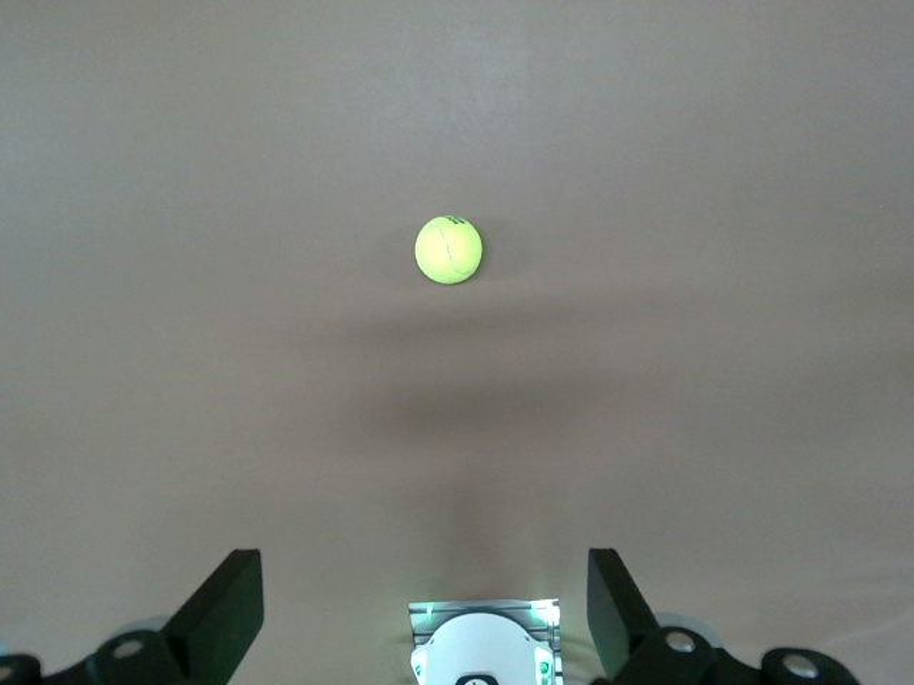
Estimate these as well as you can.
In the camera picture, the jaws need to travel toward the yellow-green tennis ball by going up.
